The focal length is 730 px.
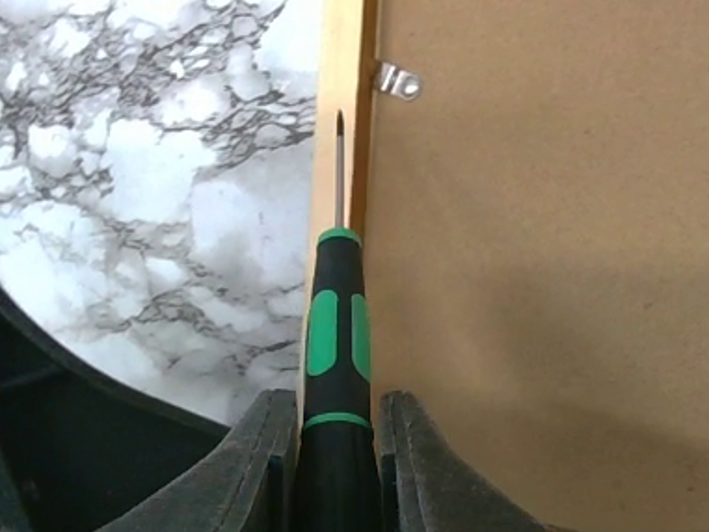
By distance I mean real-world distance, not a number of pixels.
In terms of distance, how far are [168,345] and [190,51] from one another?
11.2 cm

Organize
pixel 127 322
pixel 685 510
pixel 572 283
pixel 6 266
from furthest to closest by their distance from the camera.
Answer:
1. pixel 6 266
2. pixel 127 322
3. pixel 572 283
4. pixel 685 510

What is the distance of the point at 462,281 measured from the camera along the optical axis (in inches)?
7.76

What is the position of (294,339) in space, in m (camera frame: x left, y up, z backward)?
(0.020, -0.025, -0.244)

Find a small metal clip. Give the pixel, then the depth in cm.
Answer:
(399,84), 21.4 cm

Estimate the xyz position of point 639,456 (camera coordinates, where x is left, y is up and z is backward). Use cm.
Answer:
(-6.7, -4.5, -16.6)

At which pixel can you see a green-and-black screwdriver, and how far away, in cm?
[335,346], 13.8 cm

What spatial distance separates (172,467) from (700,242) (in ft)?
0.444

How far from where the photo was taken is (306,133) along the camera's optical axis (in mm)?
248

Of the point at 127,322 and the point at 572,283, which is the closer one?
the point at 572,283

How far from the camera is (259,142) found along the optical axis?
260 millimetres

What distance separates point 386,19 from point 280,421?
13.9cm

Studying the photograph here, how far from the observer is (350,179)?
0.213 meters

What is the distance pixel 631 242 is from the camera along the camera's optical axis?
0.173m

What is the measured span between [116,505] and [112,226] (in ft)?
0.520

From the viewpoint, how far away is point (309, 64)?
250 mm

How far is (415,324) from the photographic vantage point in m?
0.204

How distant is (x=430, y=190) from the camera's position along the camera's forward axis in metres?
0.205

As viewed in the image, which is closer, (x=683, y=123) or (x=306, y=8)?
(x=683, y=123)
